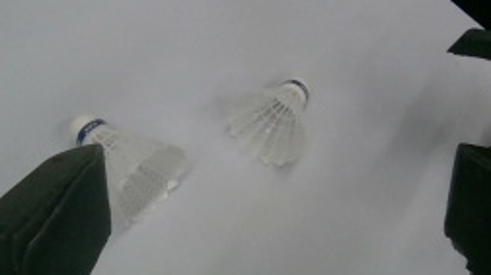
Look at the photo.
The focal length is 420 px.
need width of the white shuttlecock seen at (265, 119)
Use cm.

6.2 cm

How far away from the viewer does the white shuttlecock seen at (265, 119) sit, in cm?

36.0 cm

